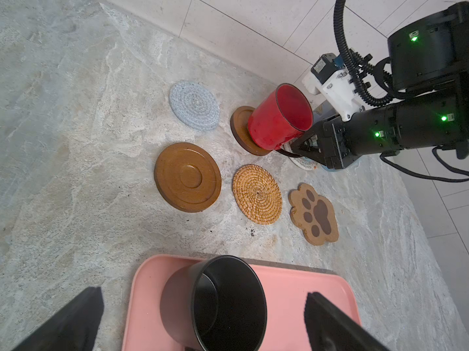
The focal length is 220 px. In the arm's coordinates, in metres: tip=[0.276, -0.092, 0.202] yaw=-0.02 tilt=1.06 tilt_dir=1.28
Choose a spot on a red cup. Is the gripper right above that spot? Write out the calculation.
Red cup: at (271, 123)
Where the gripper would land: (126, 307)
Gap right in the image ≈ 0.192 m
Gap up in the image ≈ 0.260 m
Image right, in the arm's axes = (cos(yaw), sin(yaw)) = (cos(-0.02), sin(-0.02)) = (1.000, -0.020)
Image up, in the arm's axes = (-sin(yaw), cos(yaw)) = (0.020, 1.000)
Move = gap right × image right + gap up × image up = 0.192 × (1.000, -0.020) + 0.260 × (0.020, 1.000) = (0.197, 0.256) m
Target = tip + move = (0.276, -0.092) + (0.197, 0.256) = (0.473, 0.164) m
Length of the move = √(0.197² + 0.256²) = 0.323 m
Lined up (within 0.02 m)? 0.323 ≥ 0.02, so no
